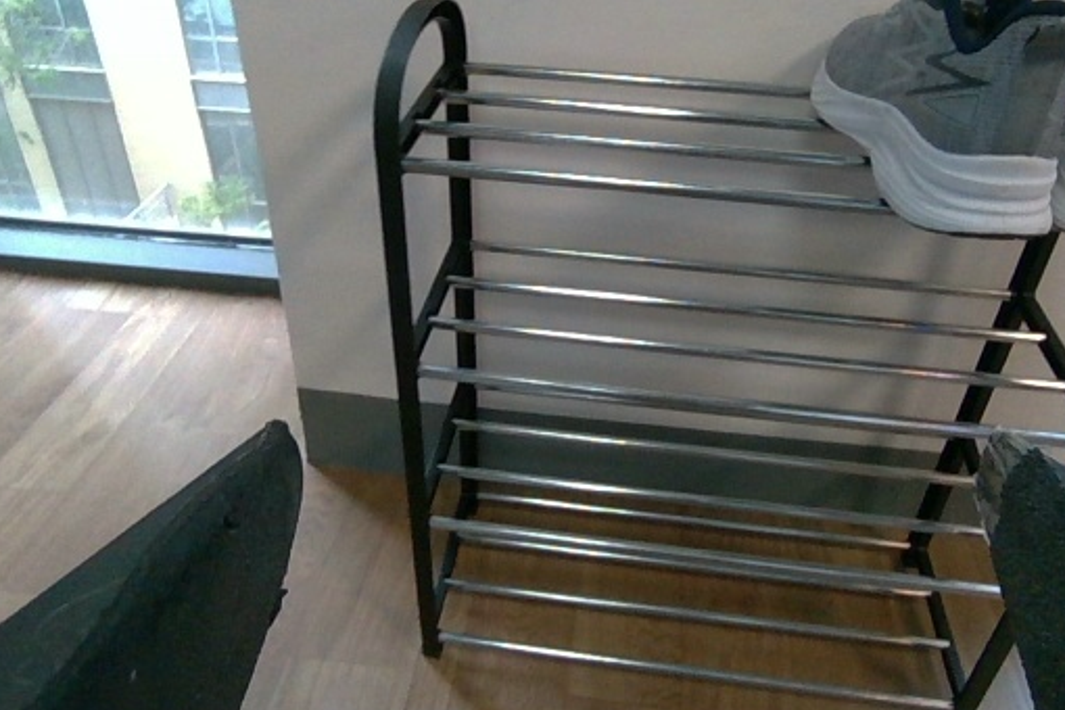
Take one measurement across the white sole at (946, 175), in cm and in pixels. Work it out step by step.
Real size ≈ 12.1 cm
Edges: (842, 132), (1050, 219)
Size in the image = √((1050 - 842)² + (219 - 132)²) = 225 px
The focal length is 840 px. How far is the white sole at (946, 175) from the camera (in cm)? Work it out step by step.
Depth = focal length × real size / size in the image = 840 × 12.1 / 225 = 45.2 cm
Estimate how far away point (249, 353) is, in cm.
114.4
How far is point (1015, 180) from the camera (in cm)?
40.9
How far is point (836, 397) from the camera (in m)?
0.787
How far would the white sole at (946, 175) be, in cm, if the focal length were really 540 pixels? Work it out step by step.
Depth = focal length × real size / size in the image = 540 × 12.1 / 225 = 29.0 cm
